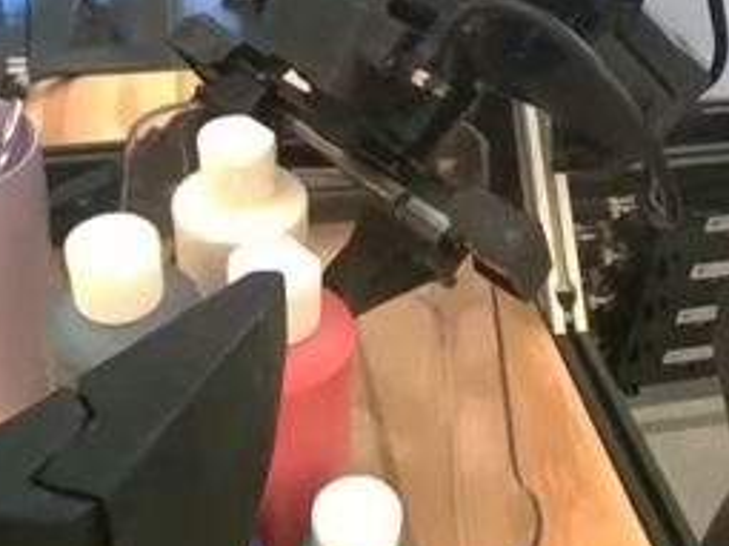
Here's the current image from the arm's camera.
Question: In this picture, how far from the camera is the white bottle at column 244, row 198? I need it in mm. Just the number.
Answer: 301

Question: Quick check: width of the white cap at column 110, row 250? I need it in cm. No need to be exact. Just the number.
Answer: 3

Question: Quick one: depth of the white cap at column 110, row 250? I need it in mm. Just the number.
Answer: 275

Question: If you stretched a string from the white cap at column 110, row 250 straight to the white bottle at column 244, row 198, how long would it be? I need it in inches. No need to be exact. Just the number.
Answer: 2

